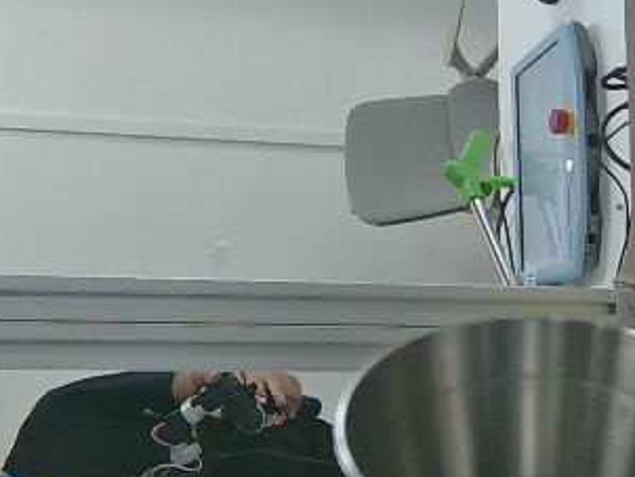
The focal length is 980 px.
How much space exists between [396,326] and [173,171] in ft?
6.604

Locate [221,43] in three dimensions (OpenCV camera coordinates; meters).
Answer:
(-0.256, -0.529, 2.686)

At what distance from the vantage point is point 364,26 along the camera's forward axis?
8.979 feet

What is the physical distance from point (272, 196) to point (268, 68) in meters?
0.353

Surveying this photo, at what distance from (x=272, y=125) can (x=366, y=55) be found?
33.4 cm

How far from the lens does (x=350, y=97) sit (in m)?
2.710

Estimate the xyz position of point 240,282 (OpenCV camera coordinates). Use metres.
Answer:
(-0.051, 0.029, 0.674)

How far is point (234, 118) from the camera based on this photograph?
266.7 cm

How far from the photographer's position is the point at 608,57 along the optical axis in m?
1.037

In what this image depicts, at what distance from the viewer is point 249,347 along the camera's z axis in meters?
0.674

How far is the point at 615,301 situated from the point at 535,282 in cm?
49.8

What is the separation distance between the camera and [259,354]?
675 millimetres

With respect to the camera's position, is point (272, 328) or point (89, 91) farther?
point (89, 91)

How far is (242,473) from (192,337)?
1065 millimetres

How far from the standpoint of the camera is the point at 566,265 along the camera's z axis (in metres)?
1.091

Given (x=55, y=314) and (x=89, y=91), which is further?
(x=89, y=91)

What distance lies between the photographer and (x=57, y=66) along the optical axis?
8.635 feet

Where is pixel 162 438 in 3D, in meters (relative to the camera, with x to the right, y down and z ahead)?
(-0.197, 0.258, 1.320)

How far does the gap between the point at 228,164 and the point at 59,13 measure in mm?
582

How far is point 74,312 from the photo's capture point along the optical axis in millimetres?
664
